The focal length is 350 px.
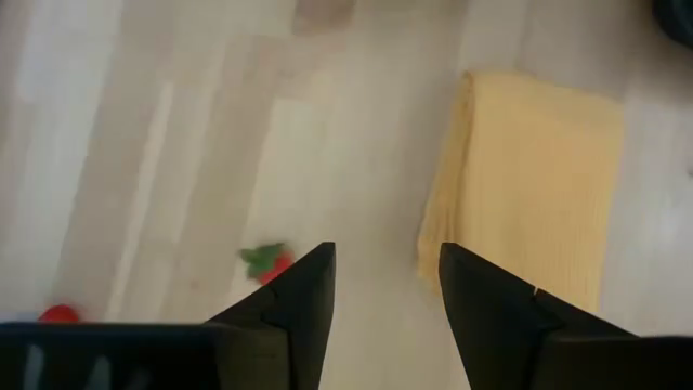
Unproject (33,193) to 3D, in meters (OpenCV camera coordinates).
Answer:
(-0.252, -0.004, 0.276)

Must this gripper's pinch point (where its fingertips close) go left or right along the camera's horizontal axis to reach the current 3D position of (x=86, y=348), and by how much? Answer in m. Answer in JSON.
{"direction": "left", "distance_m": 0.037}

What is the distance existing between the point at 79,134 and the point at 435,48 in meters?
0.298

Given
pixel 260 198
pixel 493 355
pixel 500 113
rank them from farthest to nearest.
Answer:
pixel 260 198 → pixel 500 113 → pixel 493 355

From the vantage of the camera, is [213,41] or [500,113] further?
[213,41]

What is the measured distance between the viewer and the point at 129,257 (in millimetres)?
276

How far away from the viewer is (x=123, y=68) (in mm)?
283

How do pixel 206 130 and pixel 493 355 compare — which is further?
pixel 206 130

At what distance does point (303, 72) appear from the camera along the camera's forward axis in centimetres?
28.6

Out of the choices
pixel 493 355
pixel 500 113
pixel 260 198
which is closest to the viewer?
pixel 493 355

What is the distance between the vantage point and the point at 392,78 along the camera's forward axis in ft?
0.945

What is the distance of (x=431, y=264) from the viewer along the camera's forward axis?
0.258 m

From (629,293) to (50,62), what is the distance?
509mm

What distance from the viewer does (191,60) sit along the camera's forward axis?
28.4 centimetres

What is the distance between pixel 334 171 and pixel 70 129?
0.215 meters

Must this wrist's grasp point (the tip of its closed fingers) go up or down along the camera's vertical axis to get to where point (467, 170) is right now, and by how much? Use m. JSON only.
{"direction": "up", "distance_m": 0.038}

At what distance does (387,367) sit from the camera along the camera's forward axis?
27.7cm

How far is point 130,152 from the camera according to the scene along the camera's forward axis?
0.280 m

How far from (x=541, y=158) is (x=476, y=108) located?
0.232 feet

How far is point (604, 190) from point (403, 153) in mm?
156

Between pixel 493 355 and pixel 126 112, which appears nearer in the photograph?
pixel 493 355

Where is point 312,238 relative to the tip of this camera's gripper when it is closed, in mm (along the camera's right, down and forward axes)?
(-40, 13, 171)

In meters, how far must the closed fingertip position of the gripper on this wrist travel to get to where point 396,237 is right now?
0.175

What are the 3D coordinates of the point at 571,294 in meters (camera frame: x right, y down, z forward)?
(0.164, 0.071, 0.257)

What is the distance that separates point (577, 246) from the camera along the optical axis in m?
0.261

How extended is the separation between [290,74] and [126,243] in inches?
7.43

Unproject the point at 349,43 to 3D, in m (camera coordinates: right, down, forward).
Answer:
(0.000, -0.127, 0.288)
